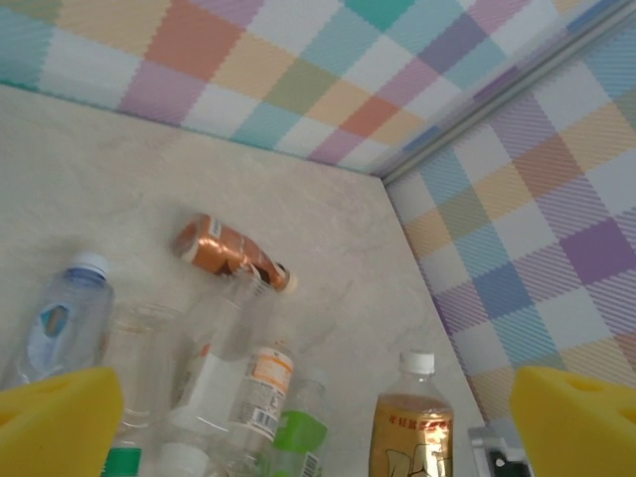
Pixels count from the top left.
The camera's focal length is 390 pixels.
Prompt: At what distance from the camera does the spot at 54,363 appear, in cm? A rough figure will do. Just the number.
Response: 32

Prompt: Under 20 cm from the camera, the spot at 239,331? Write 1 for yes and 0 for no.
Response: 0

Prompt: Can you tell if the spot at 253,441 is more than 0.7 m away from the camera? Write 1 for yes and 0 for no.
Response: 0

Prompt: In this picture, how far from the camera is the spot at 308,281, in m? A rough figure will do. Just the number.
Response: 0.58

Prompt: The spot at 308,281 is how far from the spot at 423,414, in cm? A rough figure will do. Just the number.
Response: 30

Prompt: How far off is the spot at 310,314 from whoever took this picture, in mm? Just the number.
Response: 552

